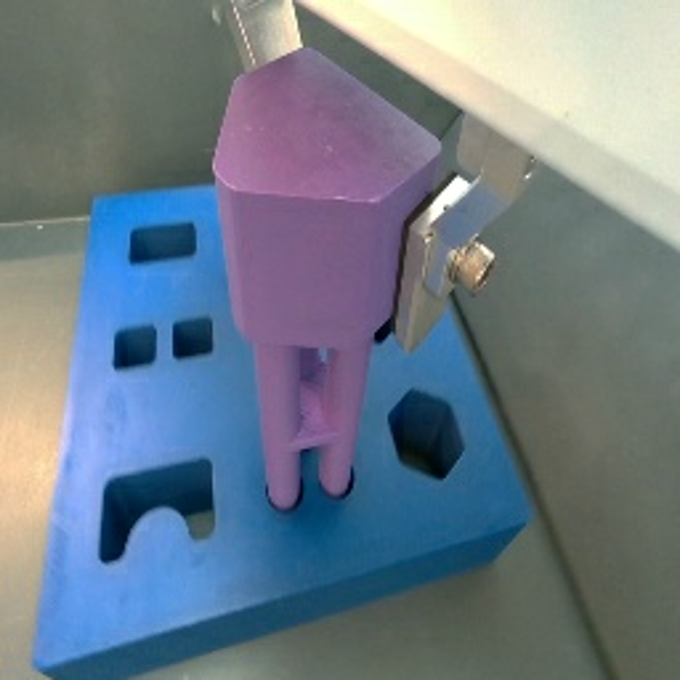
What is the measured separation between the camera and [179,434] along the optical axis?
21.4 centimetres

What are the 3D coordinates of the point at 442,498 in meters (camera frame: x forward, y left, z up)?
(0.211, -0.056, -0.061)

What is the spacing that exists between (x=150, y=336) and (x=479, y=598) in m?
0.226

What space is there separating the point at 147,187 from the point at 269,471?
26.7 centimetres

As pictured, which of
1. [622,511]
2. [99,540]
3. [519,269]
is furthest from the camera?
[519,269]

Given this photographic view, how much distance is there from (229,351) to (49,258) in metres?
0.199

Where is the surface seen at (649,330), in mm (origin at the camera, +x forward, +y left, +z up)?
(244, -189, 4)

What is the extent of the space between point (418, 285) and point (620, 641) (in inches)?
8.38

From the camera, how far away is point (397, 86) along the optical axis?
0.371 metres

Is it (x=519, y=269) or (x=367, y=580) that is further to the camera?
(x=519, y=269)

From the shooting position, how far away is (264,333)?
126 mm

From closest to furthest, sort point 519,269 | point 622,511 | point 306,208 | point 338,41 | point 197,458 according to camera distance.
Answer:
point 306,208
point 197,458
point 622,511
point 519,269
point 338,41

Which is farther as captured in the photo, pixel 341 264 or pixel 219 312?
pixel 219 312

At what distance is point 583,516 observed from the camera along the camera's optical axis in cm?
24.5

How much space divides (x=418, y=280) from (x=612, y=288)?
21.8 cm

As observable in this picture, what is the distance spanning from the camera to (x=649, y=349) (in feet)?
0.795

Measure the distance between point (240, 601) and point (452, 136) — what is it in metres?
0.350

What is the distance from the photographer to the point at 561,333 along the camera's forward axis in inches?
11.01

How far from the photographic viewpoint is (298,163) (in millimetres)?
104

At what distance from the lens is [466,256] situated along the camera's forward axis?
0.343ft

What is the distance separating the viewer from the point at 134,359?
257mm

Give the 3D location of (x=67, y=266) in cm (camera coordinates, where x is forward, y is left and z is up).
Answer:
(33.0, 21.3, 4.4)

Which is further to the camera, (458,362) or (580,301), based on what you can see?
(580,301)
